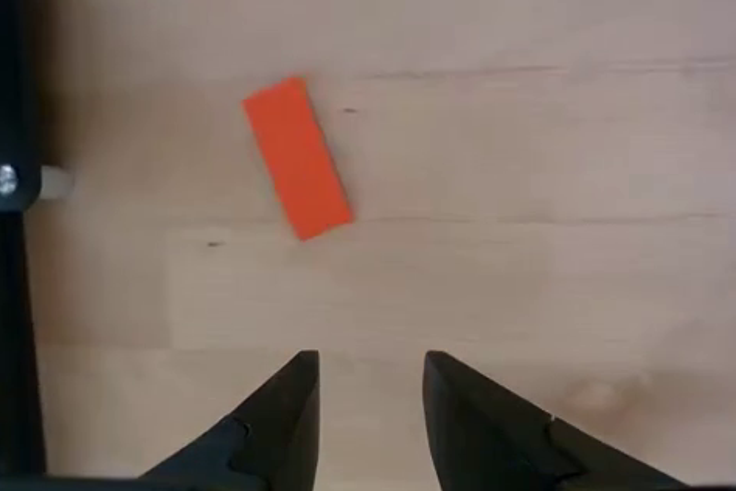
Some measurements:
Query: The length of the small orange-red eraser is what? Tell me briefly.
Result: close to 5.2 centimeters
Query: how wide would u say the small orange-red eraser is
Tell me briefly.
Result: Just about 2.2 centimeters.
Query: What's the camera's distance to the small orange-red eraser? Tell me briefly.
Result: Estimated at 17.0 centimeters.
